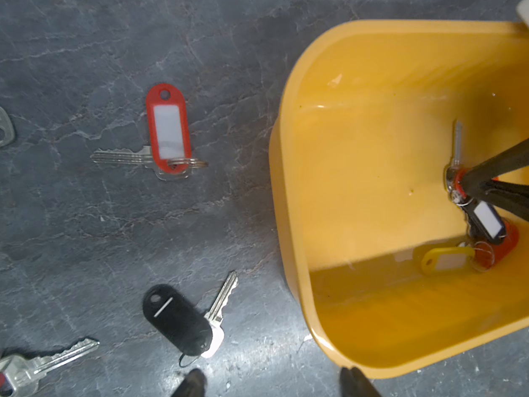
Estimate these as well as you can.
[request] Do you know how far the fingertips are from the yellow tag at (442, 260)? Tell me briefly.
[reply] Approximately 18.7 centimeters.
[request] Along the gripper's forward direction, how far do the fingertips have left to the black-tagged key at (170, 313)? Tell me briefly.
[reply] Something like 6.7 centimeters.
[request] Gripper-to-red tag at (170, 142) alignment offset, please. Answer in a sentence.
[reply] The move is 6.1 centimeters left and 5.0 centimeters up.
[request] how far is the black-tagged key at (170, 313) off the gripper centerline, left or right? Tell me briefly.
[reply] Probably 6.2 centimeters left.
